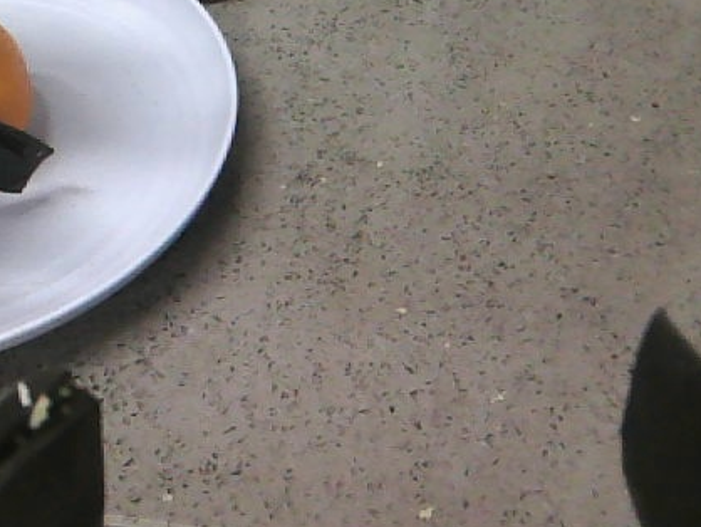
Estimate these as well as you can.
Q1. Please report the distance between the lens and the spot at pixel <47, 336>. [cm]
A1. 28.7 cm

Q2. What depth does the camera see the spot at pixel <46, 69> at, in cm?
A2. 35.7 cm

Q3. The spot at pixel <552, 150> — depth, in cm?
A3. 35.6 cm

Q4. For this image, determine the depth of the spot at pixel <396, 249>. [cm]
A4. 31.9 cm

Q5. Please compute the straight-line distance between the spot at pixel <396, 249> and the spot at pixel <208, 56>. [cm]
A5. 11.2 cm

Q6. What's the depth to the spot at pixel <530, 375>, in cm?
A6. 29.3 cm

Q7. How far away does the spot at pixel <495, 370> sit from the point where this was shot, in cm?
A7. 29.3 cm

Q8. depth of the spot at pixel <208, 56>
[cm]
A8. 33.5 cm

